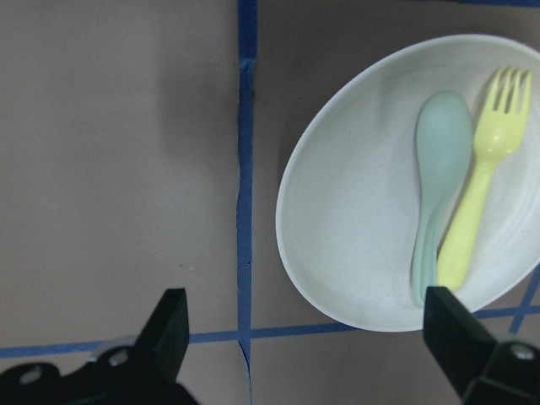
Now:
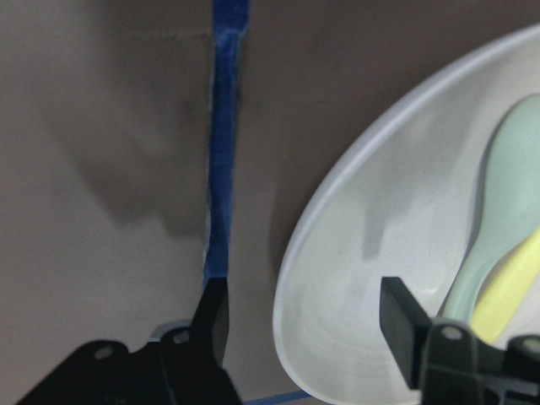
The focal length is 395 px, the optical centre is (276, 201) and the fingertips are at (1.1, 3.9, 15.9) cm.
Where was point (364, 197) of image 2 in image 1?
[334, 158]
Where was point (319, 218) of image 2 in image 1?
[299, 160]
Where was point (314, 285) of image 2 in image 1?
[309, 224]
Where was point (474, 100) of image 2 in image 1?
[398, 96]
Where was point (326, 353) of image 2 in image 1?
[323, 281]
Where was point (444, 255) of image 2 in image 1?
[403, 207]
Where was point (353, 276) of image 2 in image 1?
[338, 220]
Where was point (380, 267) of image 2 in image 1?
[357, 214]
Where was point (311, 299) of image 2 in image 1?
[308, 234]
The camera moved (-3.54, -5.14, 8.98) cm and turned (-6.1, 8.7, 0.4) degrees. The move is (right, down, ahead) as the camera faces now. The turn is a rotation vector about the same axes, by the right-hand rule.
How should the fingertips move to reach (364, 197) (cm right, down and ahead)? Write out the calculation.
Same point in image 1: (334, 158)
Lens distortion: small
Without the rotation = (334, 158) rotated by (6.1, -8.7, -0.4) degrees = (274, 115)
Shift in x = 274 - 364 = -90 px
Pixels from centre = 274 - 276 = -2 px
Depth = (focal length * move right - pixels from centre * move ahead) / shift = (395 * (-3.54) - (-2) * 8.98) / (-90) = (-1398.3 - (-17.96)) / (-90) = -1380.34 / (-90) = 15.3 cm
Right of the camera = (x - centre x) * depth / focal length = (364 - 276) * 15.3 / 395 = 3.4 cm
Down from the camera = (y - centre y) * depth / focal length = (197 - 201) * 15.3 / 395 = -0.2 cm
Offset = (right, down, depth) - fingertips = (3.4, -0.2, 15.3) - (1.1, 3.9, 15.9) = (2.3, -4.1, -0.6) cm
Is that point where the fingertips would close? no
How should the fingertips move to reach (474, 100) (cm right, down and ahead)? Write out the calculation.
Same point in image 1: (398, 96)
Lens distortion: small
Without the rotation = (398, 96) rotated by (6.1, -8.7, -0.4) degrees = (337, 53)
Shift in x = 337 - 474 = -137 px
Pixels from centre = 337 - 276 = 61 px
Depth = (focal length * move right - pixels from centre * move ahead) / shift = (395 * (-3.54) - 61 * 8.98) / (-137) = (-1398.3 - 547.78) / (-137) = -1946.08 / (-137) = 14.2 cm
Right of the camera = (x - centre x) * depth / focal length = (474 - 276) * 14.2 / 395 = 7.1 cm
Down from the camera = (y - centre y) * depth / focal length = (100 - 201) * 14.2 / 395 = -3.6 cm
Offset = (right, down, depth) - fingertips = (7.1, -3.6, 14.2) - (1.1, 3.9, 15.9) = (6.0, -7.5, -1.7) cm
Is that point where the fingertips would close? no
